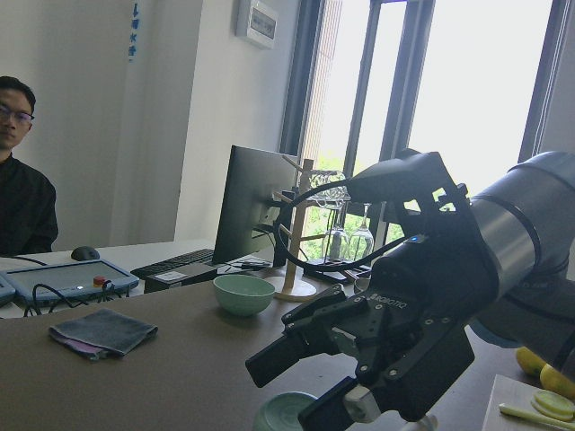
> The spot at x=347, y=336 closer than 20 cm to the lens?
No
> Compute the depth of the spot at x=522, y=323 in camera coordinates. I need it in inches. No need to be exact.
Around 15 in.
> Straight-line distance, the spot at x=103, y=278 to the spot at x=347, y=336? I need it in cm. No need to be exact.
Straight line: 98 cm.
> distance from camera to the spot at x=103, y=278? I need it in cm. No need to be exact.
It's roughly 110 cm from the lens.
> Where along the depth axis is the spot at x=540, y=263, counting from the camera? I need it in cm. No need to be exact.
I'd say 33 cm.
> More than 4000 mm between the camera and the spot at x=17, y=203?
No
